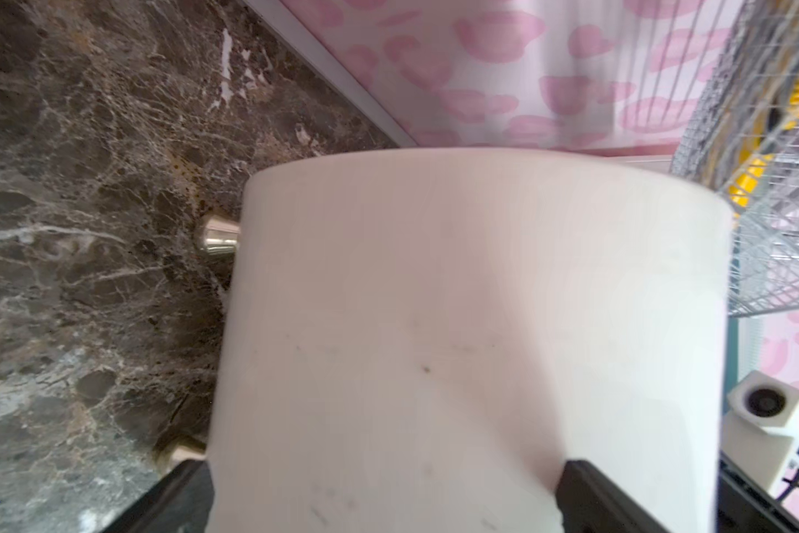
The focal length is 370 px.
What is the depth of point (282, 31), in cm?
26.1
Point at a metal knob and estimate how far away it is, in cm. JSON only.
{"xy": [217, 231], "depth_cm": 23.0}
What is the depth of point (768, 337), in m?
0.599
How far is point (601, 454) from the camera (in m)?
0.095
